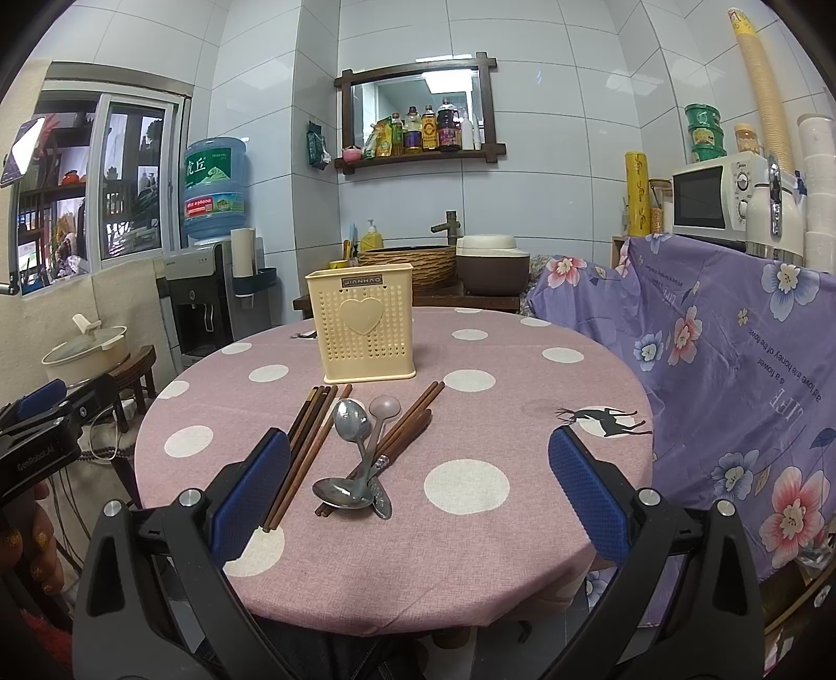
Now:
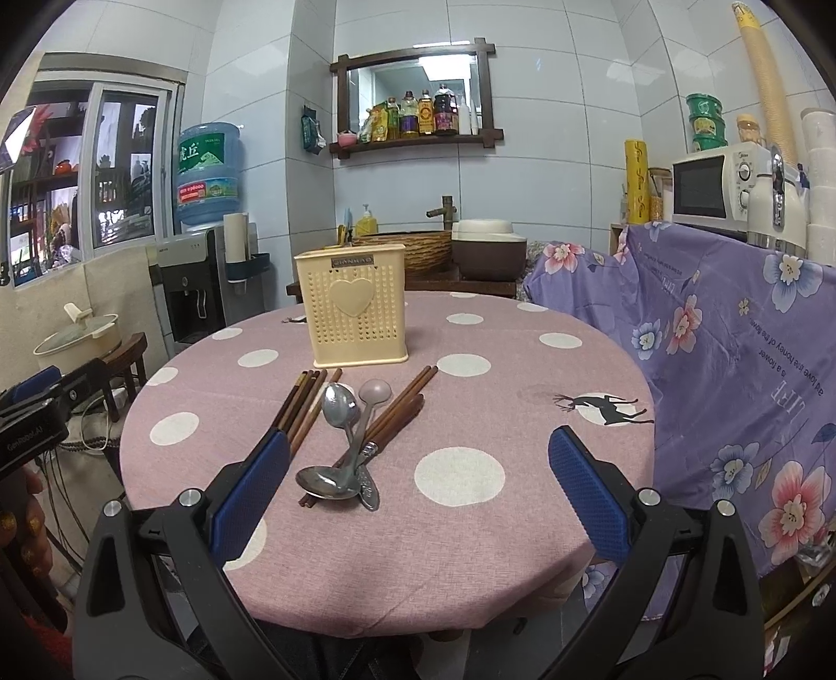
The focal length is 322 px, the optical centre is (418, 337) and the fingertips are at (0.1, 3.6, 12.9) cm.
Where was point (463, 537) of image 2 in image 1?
[470, 543]
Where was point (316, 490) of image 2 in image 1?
[332, 500]
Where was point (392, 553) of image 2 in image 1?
[404, 559]
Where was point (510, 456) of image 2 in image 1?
[514, 468]
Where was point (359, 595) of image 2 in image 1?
[374, 597]
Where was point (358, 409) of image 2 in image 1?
[369, 424]
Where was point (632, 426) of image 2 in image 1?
[631, 437]
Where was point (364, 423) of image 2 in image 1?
[375, 437]
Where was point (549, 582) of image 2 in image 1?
[551, 585]
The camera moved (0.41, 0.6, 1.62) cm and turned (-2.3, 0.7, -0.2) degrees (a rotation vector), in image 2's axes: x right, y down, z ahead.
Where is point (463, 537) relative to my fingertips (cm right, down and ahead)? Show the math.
Match in image 1: (470, 543)
Lens distortion: too large to triangulate
Estimated depth ≈ 17.7 cm
Right of the camera ≈ 2.9 cm
Down from the camera ≈ 12.9 cm
Offset = (right, down, depth) − fingertips = (2.9, 12.9, 17.7) − (0.1, 3.6, 12.9) = (2.8, 9.3, 4.8) cm
Would closing now pinch that exact spot? no
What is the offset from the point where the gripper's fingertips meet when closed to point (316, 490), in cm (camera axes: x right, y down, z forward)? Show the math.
Match in image 1: (332, 500)
Lens distortion: too large to triangulate
Estimated depth ≈ 18.9 cm
Right of the camera ≈ -6.8 cm
Down from the camera ≈ 10.1 cm
Offset = (right, down, depth) − fingertips = (-6.8, 10.1, 18.9) − (0.1, 3.6, 12.9) = (-6.9, 6.5, 6.0) cm
Would closing now pinch that exact spot? no
